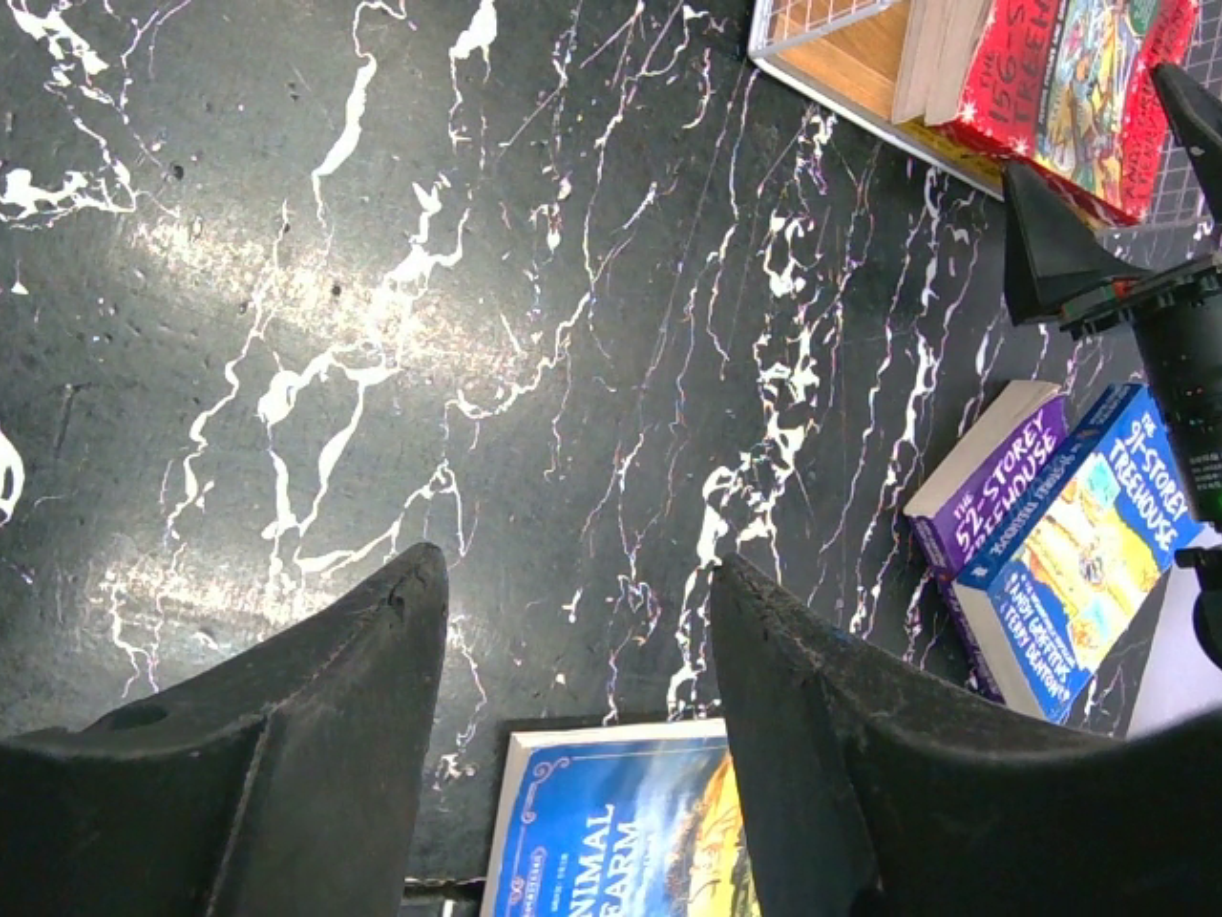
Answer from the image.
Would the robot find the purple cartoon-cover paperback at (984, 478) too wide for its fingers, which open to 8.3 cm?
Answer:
no
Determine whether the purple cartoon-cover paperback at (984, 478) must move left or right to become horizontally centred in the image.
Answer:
left
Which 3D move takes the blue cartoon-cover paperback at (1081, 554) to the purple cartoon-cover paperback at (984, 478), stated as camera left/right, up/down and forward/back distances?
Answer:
7.4 cm left, 4.9 cm up and 2.3 cm back
